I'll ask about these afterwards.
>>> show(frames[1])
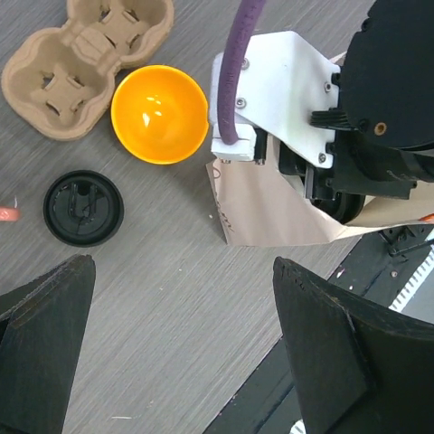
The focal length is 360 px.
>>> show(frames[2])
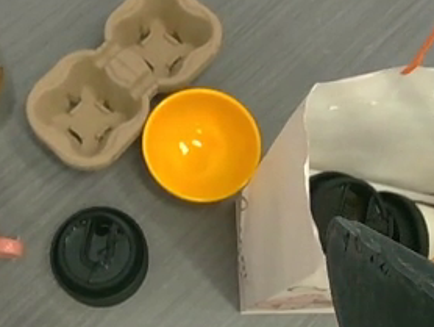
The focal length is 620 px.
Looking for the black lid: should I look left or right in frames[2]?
left
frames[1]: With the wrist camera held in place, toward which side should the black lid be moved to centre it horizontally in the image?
right
